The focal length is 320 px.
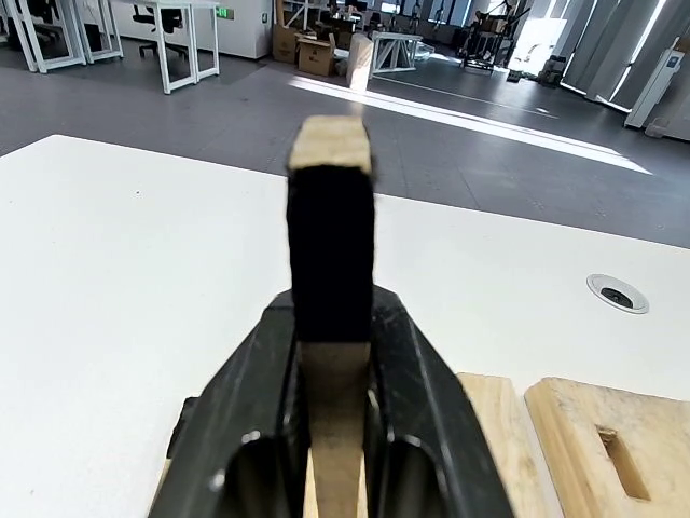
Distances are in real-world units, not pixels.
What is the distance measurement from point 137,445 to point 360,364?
0.174m

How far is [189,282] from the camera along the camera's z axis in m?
0.268

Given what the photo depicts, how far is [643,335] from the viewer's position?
296 millimetres

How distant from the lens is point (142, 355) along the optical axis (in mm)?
213

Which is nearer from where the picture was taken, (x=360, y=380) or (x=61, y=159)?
(x=360, y=380)

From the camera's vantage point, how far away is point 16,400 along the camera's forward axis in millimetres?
180

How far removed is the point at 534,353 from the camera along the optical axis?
0.260 meters

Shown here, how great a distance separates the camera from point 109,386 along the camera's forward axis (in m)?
0.195

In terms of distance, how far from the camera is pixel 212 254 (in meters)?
0.298

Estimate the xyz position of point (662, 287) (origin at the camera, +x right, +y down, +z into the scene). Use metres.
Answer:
(0.352, 0.013, 0.360)

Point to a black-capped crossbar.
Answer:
(329, 150)

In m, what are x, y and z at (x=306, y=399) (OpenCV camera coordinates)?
(-0.008, 0.025, 0.066)

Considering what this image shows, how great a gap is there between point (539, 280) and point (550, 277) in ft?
0.054

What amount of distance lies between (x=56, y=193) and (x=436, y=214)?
16.43 inches

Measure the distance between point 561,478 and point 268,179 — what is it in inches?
15.78

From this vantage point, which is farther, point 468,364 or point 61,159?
point 61,159

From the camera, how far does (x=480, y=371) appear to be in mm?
236

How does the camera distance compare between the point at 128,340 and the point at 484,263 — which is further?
the point at 484,263
